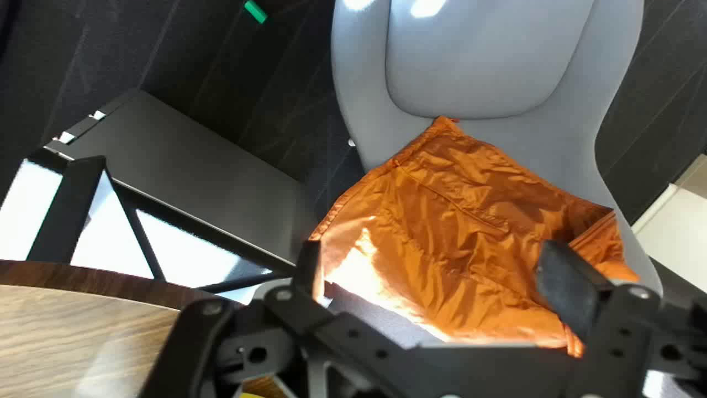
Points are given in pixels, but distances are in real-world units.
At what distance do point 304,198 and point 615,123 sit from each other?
3.861 ft

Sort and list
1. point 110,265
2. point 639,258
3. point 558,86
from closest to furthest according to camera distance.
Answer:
1. point 110,265
2. point 639,258
3. point 558,86

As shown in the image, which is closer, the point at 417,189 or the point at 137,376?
the point at 137,376

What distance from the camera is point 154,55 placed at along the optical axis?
109.8 cm

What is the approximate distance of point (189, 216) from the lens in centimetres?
73.5

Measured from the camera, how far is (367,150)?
0.86 metres

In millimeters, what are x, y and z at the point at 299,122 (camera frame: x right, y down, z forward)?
(-179, -248, 1260)

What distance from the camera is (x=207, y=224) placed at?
0.75 metres

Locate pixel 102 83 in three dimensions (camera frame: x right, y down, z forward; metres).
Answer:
(-0.695, -0.325, 1.109)

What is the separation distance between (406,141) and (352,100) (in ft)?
0.48

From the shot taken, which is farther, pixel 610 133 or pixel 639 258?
pixel 610 133

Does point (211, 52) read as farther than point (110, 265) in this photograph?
Yes

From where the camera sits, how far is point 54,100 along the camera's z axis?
1108 mm

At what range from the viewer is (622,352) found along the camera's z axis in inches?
3.34

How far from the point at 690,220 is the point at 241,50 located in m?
1.77

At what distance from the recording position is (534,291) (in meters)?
0.69

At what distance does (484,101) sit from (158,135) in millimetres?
742

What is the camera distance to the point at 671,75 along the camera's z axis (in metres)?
1.44

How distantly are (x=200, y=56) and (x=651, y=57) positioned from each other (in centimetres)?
147.3

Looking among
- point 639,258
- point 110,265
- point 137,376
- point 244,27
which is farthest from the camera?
point 244,27

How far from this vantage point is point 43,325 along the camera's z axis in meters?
0.24

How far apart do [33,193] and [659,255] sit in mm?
2044

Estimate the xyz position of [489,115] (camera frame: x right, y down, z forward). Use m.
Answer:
(0.293, -0.190, 0.892)
